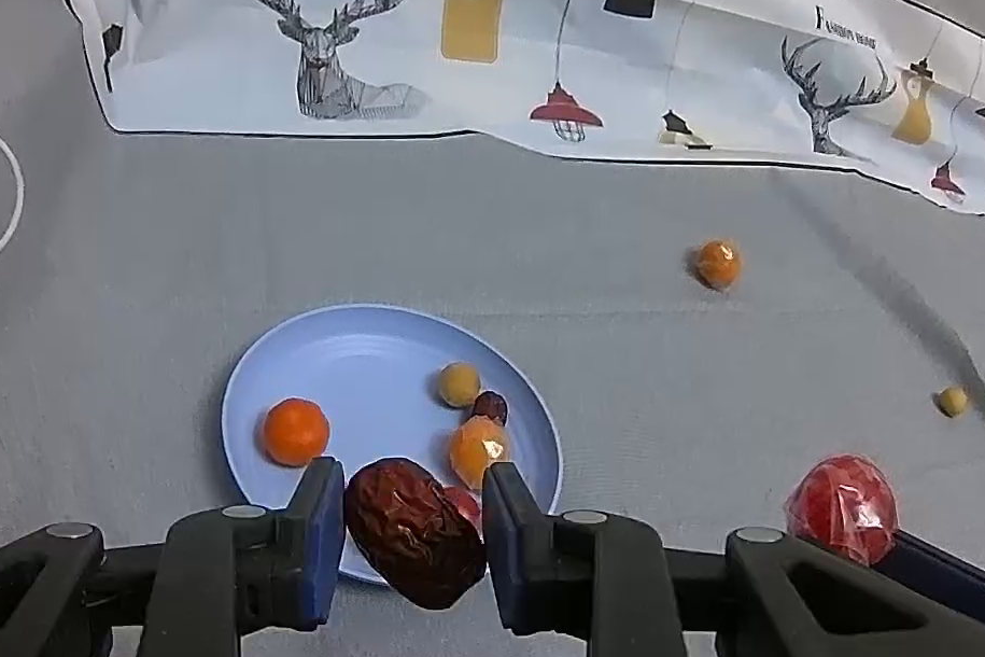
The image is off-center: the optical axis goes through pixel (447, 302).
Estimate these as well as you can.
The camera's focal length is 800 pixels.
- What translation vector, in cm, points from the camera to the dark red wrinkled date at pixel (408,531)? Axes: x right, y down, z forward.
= (-0.2, 4.0, 12.7)
